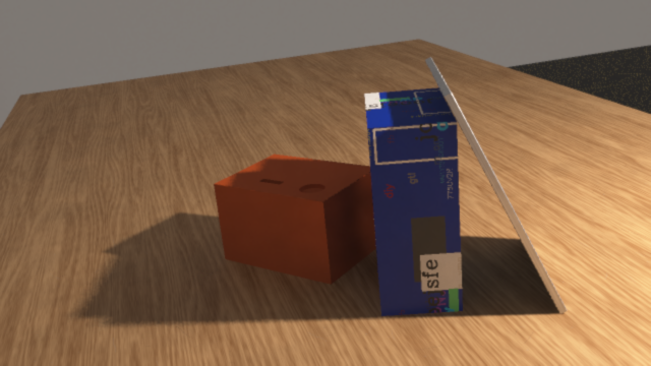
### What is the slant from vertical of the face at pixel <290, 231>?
0°.

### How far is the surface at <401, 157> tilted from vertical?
0°.

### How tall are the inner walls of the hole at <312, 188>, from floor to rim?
0.4 centimetres.

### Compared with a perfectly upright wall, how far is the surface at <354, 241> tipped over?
0°.

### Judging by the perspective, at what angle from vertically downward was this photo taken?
70°.

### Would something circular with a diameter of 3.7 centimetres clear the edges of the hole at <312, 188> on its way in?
Nope.

